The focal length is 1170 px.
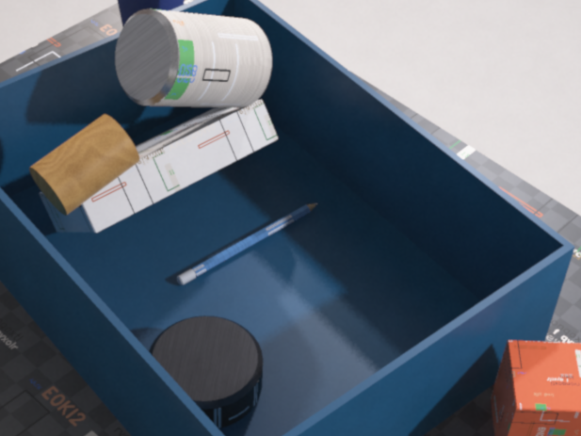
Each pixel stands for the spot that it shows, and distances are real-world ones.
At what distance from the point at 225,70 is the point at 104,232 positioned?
0.179m

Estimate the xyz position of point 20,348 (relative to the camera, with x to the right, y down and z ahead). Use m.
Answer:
(-0.207, 0.100, 0.901)

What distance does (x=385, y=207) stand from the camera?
100.1cm

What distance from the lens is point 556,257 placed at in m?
0.827

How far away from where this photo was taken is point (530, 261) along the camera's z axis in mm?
874

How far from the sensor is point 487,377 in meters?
0.876

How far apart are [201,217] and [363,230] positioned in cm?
13.9

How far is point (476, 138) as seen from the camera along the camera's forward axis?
2.188 m

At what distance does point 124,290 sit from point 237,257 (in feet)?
0.320

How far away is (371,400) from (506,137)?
4.930 ft

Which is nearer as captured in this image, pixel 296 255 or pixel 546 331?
pixel 546 331

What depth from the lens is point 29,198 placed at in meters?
1.009

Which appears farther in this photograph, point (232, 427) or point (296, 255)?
point (296, 255)

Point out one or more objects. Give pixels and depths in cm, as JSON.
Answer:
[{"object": "cylinder", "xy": [85, 164], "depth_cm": 86.3}, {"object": "box", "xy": [171, 165], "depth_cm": 94.1}, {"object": "pencil", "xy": [244, 244], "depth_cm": 97.2}]

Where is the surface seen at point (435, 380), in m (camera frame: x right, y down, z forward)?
(0.101, 0.114, 0.811)

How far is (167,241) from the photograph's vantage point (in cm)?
98.1

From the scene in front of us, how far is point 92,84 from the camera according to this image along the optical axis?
0.993 meters
